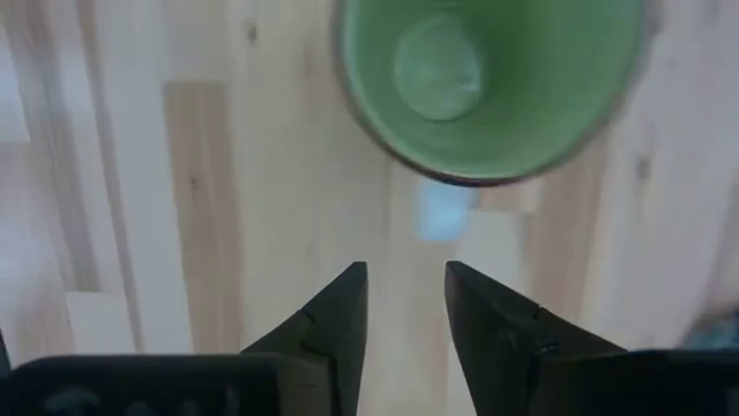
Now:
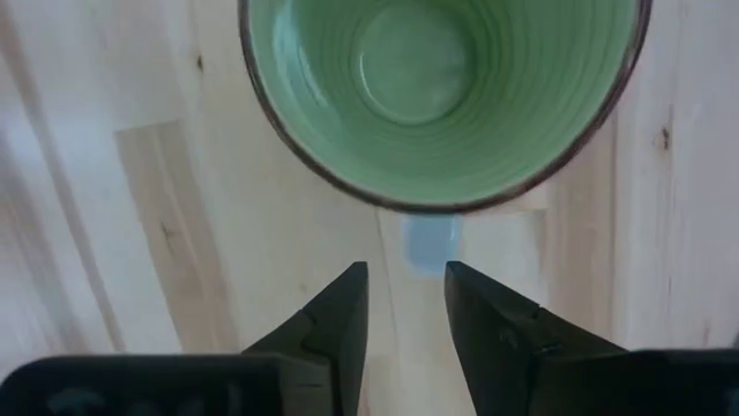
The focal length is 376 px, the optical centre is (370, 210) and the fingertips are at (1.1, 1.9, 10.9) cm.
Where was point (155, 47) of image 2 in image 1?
[215, 13]
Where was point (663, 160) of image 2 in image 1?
[640, 185]
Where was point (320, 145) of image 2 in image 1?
[375, 119]
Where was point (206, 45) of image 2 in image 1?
[261, 17]
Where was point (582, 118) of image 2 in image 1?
[581, 128]
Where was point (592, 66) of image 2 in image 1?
[593, 88]
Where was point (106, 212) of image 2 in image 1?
[142, 160]
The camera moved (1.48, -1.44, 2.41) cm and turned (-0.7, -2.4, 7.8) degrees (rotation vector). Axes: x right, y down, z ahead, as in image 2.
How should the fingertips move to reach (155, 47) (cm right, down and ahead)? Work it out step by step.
Match in image 1: (215, 13)
Lens distortion: small
Without the rotation = (215, 13) rotated by (0.7, 2.4, -7.8) degrees = (207, 32)
Shift in x = 207 - 155 = 52 px
Pixels from centre = 207 - 370 = -163 px
Depth = (focal length · move right - pixels from centre · move ahead) / shift = (376 · 1.48 - (-163) · 2.41) / 52 = (556.48 - (-392.83)) / 52 = 949.31 / 52 = 18.3 cm
Right of the camera ≈ -10.7 cm
Down from the camera ≈ -8.0 cm
Offset = (right, down, depth) - fingertips = (-10.7, -8.0, 18.3) - (1.1, 1.9, 10.9) = (-11.8, -9.9, 7.4) cm
Would closing now pinch that exact spot? no
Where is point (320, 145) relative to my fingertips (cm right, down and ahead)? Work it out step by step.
Match in image 1: (375, 119)
Lens distortion: small
Without the rotation = (375, 119) rotated by (0.7, 2.4, -7.8) degrees = (378, 113)
Shift in x = 378 - 320 = 58 px
Pixels from centre = 378 - 370 = 8 px
Depth = (focal length · move right - pixels from centre · move ahead) / shift = (376 · 1.48 - 8 · 2.41) / 58 = (556.48 - 19.28) / 58 = 537.2 / 58 = 9.3 cm
Right of the camera = (x - centre x) · depth / focal length = (320 - 370) · 9.3 / 376 = -1.2 cm
Down from the camera = (y - centre y) · depth / focal length = (145 - 210) · 9.3 / 376 = -1.6 cm
Offset = (right, down, depth) - fingertips = (-1.2, -1.6, 9.3) - (1.1, 1.9, 10.9) = (-2.3, -3.5, -1.6) cm
Would closing now pinch that exact spot? no
